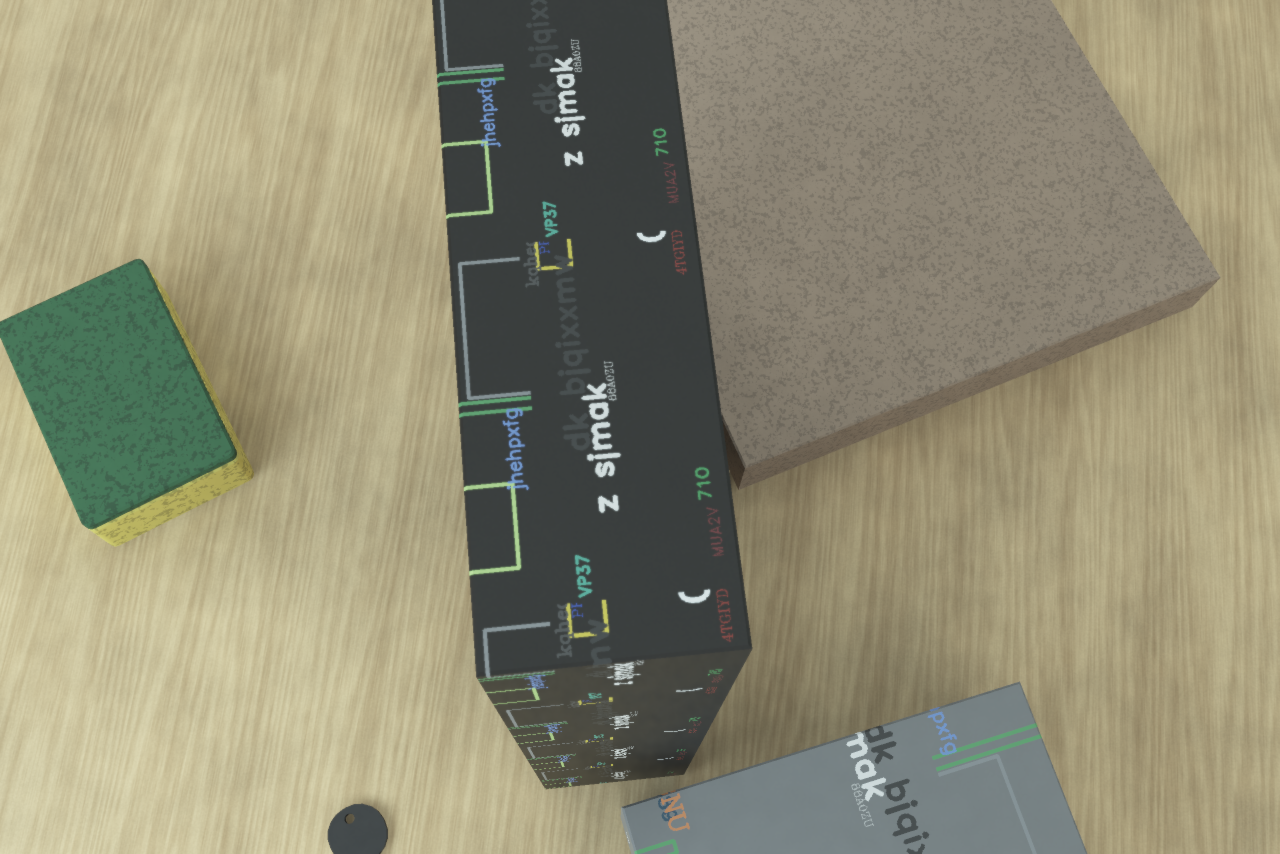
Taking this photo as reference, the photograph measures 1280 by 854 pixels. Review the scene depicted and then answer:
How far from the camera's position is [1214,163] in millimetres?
652

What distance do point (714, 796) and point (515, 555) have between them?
0.239 m

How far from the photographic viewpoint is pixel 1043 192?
60.8 cm

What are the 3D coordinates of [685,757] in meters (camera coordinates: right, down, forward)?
(0.016, 0.117, 0.485)

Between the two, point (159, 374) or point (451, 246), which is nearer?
point (451, 246)

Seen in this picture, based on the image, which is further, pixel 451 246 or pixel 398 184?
pixel 398 184

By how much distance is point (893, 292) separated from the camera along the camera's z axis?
0.591 m

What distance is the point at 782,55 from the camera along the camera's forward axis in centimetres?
62.9

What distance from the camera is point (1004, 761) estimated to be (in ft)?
1.629

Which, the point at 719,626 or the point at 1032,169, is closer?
the point at 719,626

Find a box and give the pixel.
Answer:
(907, 211)

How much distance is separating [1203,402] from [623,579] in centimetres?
42.0

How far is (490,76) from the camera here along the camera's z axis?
12.63 inches

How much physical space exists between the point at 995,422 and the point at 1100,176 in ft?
0.394

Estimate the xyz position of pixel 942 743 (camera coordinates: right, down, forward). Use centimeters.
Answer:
(11.0, 11.5, 49.8)

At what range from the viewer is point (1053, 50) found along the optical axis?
24.92 inches

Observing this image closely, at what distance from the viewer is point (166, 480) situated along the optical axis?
0.556m

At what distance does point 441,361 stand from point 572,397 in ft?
1.072
